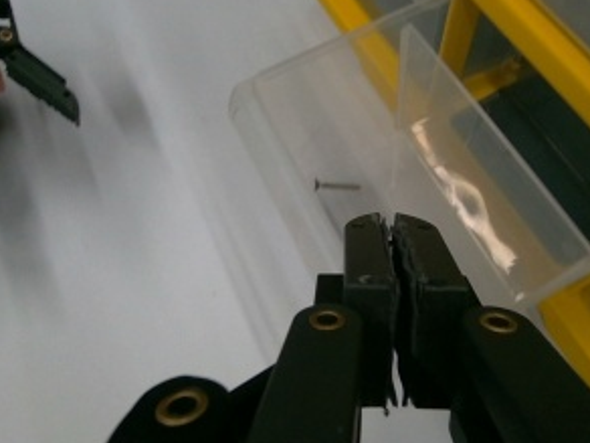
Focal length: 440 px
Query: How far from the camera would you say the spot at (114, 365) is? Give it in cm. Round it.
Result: approximately 24 cm
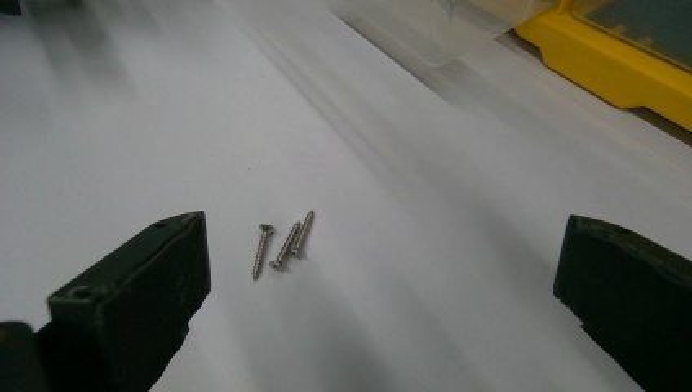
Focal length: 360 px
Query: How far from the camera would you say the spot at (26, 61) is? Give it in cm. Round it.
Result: approximately 24 cm
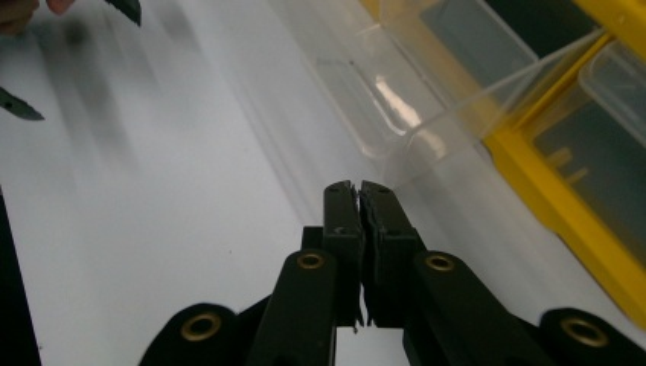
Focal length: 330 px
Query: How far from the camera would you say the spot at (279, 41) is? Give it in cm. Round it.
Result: approximately 27 cm
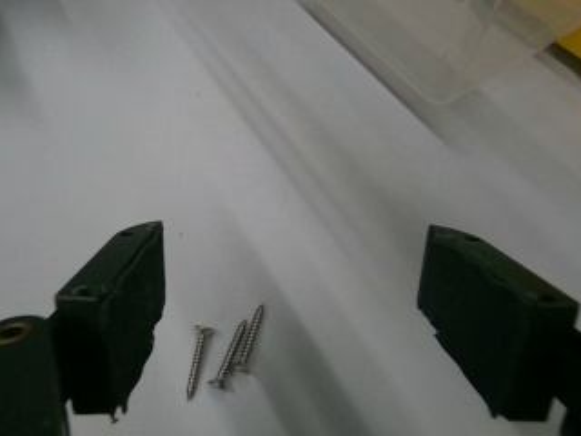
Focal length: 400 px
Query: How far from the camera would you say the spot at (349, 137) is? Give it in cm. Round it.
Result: approximately 18 cm
